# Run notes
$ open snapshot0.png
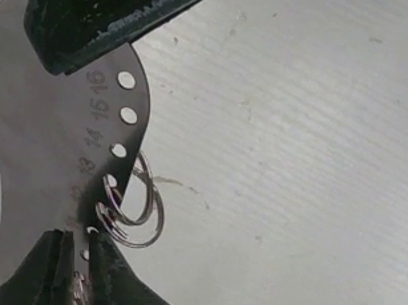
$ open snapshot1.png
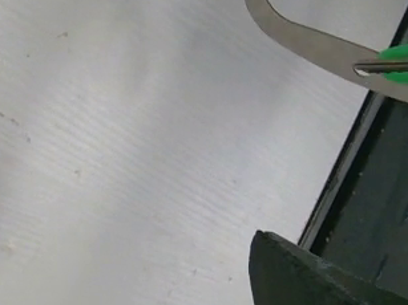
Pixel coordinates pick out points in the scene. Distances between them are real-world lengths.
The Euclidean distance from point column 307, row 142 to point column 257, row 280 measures 10.3 inches.
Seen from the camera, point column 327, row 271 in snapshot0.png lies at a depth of 12.9 inches.
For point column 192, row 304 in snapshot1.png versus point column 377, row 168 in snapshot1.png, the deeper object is point column 377, row 168 in snapshot1.png.
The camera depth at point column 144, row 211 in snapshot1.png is 13.2 inches.
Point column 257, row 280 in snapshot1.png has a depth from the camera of 5.8 inches.
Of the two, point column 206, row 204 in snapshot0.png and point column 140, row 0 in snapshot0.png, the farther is point column 206, row 204 in snapshot0.png.
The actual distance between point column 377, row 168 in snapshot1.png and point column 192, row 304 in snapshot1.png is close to 7.0 inches.
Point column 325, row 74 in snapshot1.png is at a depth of 15.8 inches.
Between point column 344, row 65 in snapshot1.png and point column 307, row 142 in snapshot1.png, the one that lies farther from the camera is point column 307, row 142 in snapshot1.png.
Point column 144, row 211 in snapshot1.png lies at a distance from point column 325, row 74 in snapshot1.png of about 6.1 inches.
